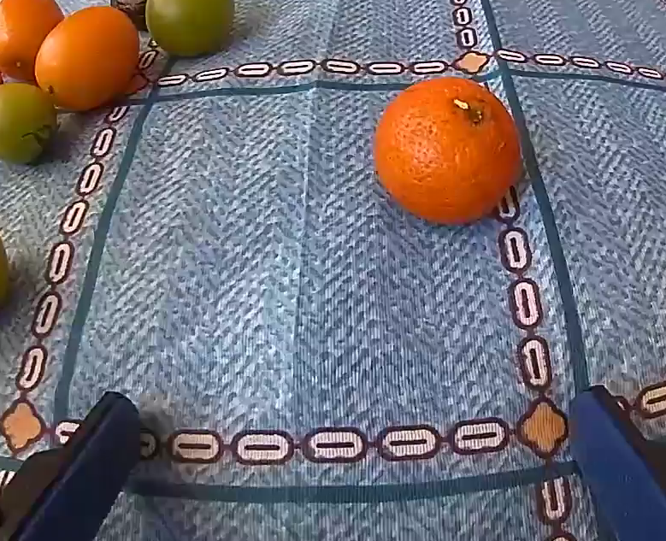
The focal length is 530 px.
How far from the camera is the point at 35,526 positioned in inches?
2.57

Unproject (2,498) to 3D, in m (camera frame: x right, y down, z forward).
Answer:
(-0.055, 0.038, 0.068)

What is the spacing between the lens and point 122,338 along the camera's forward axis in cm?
12.6

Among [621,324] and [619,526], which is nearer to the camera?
[619,526]

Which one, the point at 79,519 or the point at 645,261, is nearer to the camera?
the point at 79,519

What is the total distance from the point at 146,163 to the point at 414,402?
0.110 meters

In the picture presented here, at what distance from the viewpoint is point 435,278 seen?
0.132m

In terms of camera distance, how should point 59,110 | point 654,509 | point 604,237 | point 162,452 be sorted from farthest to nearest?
point 59,110 → point 604,237 → point 162,452 → point 654,509

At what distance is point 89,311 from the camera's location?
130mm

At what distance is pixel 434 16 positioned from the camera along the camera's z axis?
19.9 cm

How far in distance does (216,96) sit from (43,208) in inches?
2.79

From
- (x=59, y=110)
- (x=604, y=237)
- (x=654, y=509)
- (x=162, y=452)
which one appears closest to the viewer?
(x=654, y=509)

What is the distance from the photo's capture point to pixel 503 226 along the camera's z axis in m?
0.138

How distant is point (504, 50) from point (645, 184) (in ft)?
0.247

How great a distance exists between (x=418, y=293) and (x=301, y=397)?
0.128 ft

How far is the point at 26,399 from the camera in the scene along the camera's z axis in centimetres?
11.6

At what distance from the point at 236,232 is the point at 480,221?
0.067 meters

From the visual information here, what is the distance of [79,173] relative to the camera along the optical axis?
15.7 cm

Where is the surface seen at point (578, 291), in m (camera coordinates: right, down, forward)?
(0.063, 0.006, 0.126)

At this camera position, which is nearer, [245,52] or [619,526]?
[619,526]

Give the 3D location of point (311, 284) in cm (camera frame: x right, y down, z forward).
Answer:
(-0.5, 0.3, 13.1)

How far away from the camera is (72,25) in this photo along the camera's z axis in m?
0.156

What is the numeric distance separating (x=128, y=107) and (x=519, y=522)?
6.96 inches
